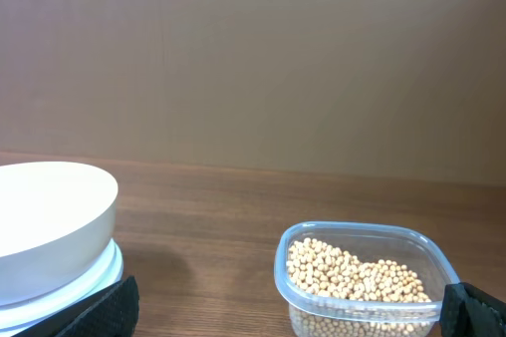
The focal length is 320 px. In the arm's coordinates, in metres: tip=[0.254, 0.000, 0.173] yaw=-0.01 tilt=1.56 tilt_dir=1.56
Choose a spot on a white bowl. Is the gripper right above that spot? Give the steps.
White bowl: pixel (47, 199)
Where the gripper would land: below the picture
Error right in the picture ≈ -0.263 m
Error up in the picture ≈ 0.233 m
Picture right, in the arm's axes = (cos(yaw), sin(yaw)) = (cos(-0.01), sin(-0.01)) = (1.000, -0.010)
Picture up, in the arm's axes = (-sin(yaw), cos(yaw)) = (0.010, 1.000)
Move = error right × picture right + error up × picture up = -0.263 × (1.000, -0.010) + 0.233 × (0.010, 1.000) = (-0.261, 0.236) m
Goal = tip + move = (0.254, 0.000) + (-0.261, 0.236) = (-0.007, 0.236) m
Length of the move = √((-0.261)² + 0.236²) = 0.352 m
Lined up (within 0.02 m)? 0.352 ≥ 0.02, so no
